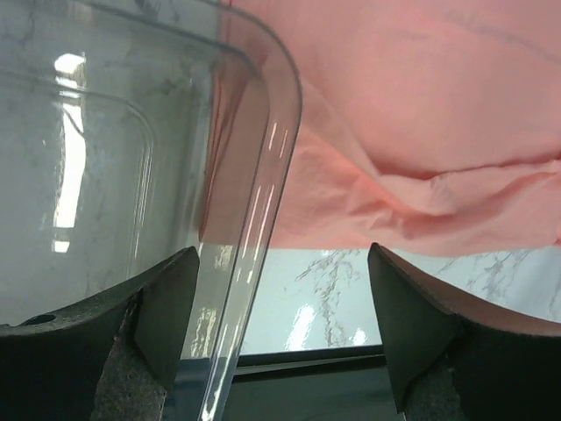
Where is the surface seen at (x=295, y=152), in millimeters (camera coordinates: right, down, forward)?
(9, -48, 278)

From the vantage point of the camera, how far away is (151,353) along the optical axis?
0.097 m

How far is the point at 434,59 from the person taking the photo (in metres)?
0.291

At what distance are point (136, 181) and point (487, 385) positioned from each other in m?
0.236

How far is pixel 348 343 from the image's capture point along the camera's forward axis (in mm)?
398

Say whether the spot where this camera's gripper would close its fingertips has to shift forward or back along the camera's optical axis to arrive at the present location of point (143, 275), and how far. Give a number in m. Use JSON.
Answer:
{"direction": "back", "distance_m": 0.043}

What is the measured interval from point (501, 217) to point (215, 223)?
0.338 meters

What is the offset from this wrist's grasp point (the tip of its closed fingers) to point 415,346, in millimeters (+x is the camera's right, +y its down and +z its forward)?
(38, 19, -54)

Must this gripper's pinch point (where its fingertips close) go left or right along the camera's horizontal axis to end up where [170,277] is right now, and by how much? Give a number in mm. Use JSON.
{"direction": "left", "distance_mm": 36}

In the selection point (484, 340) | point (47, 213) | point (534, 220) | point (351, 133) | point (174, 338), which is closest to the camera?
point (484, 340)

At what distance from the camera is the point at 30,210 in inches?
8.89

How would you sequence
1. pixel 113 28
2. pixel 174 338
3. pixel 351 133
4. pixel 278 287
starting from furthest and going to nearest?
pixel 278 287
pixel 351 133
pixel 113 28
pixel 174 338

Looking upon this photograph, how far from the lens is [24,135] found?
0.208 metres

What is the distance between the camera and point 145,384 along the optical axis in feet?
0.305

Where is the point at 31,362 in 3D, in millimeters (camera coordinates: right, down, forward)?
(-39, 23, 52)

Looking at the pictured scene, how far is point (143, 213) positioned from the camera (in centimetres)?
25.3

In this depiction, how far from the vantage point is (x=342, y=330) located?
0.384m

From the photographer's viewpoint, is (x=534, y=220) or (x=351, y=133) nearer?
(x=351, y=133)

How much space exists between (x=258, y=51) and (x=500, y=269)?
0.416m

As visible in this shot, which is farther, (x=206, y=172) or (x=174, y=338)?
(x=206, y=172)

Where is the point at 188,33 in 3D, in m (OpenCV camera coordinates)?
(-0.062, -0.114, 0.219)

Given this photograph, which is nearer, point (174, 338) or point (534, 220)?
point (174, 338)

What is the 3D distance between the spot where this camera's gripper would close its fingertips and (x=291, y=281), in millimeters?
187

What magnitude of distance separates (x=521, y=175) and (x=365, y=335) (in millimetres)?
256

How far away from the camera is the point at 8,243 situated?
0.229 metres

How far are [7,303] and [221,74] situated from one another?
224 millimetres

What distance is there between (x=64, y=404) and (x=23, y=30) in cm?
21.3
